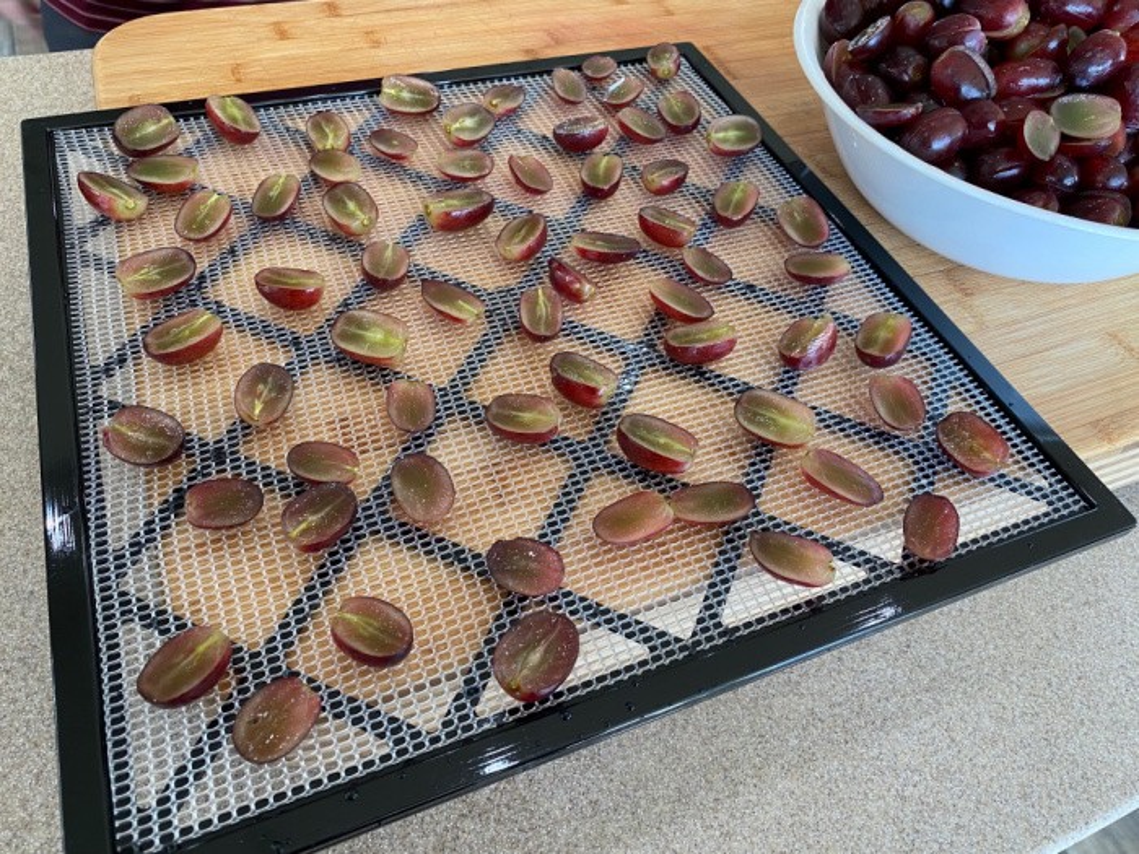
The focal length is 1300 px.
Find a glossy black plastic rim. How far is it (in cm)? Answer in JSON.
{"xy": [560, 718], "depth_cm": 38.5}
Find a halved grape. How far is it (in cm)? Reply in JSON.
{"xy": [184, 667], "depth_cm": 37.9}
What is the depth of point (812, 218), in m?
0.55
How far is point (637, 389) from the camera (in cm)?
47.7
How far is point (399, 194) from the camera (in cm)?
54.3
